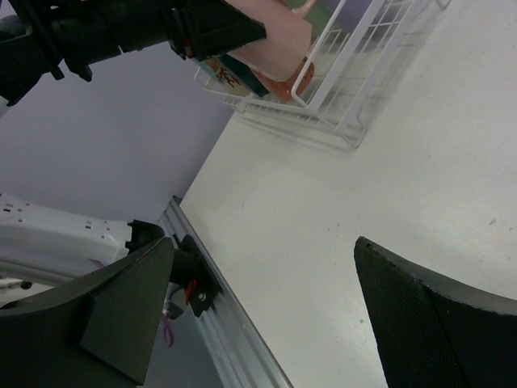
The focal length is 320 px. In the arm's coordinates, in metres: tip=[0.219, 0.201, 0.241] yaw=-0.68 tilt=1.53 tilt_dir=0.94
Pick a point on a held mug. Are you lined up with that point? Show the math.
Held mug: at (271, 40)
Spot straight below the gripper: (453, 325)
Offset right in the picture ≈ -0.033 m
Offset up in the picture ≈ 0.282 m
Picture right, in the arm's axes = (cos(yaw), sin(yaw)) = (cos(-0.68), sin(-0.68)) = (0.778, -0.629)
Picture up, in the arm's axes = (-sin(yaw), cos(yaw)) = (0.629, 0.778)
Move = offset right · picture right + offset up · picture up = -0.033 · (0.778, -0.629) + 0.282 · (0.629, 0.778) = (0.152, 0.240) m
New position = tip + move = (0.219, 0.201) + (0.152, 0.240) = (0.371, 0.441) m
Distance to move = √(0.152² + 0.240²) = 0.284 m
Lined up (within 0.02 m)? 0.284 ≥ 0.02, so no
